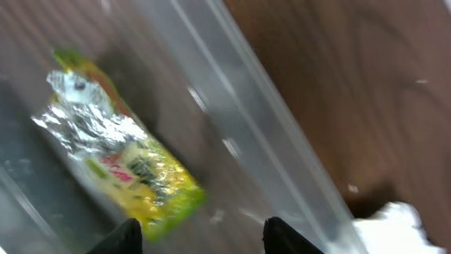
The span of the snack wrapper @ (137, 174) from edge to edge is 4.8 centimetres.
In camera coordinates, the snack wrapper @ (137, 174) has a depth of 17.7 centimetres.
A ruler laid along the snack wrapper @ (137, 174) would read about 14.1 centimetres.
